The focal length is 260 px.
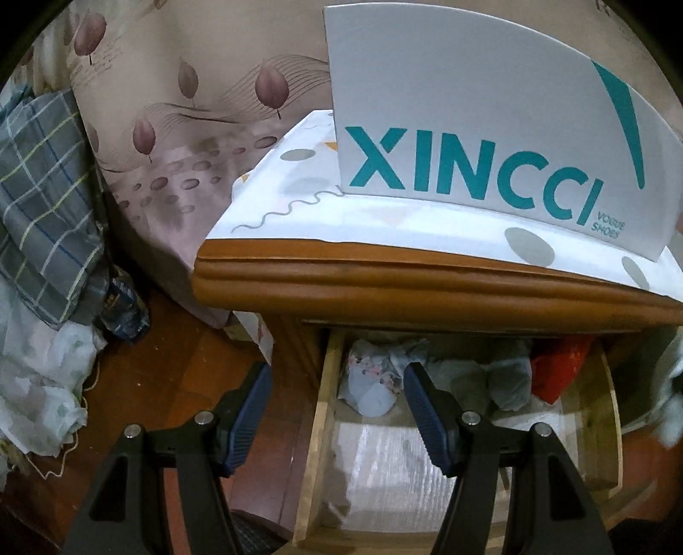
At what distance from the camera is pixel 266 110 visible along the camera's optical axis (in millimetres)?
375

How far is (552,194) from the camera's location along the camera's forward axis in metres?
0.108

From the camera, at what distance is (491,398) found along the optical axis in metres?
0.237

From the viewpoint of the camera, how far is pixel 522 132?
3.61 inches

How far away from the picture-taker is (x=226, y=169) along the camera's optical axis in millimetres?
434

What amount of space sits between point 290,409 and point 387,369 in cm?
35.3

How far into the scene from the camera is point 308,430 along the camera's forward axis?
0.502 metres

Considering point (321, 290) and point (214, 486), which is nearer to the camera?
point (214, 486)

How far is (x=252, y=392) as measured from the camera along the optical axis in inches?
3.57

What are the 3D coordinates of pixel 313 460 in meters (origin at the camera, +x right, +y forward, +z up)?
(-0.020, 0.190, -0.141)

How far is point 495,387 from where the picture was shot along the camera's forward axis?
23.6 cm

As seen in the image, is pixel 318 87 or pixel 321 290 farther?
pixel 318 87

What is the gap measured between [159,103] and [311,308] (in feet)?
1.755

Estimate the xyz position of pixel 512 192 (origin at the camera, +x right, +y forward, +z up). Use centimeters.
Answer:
(10.0, 11.8, 5.8)

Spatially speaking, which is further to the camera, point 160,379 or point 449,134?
point 160,379

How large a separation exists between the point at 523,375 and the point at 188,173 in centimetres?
63.3

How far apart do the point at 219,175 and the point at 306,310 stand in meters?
0.452
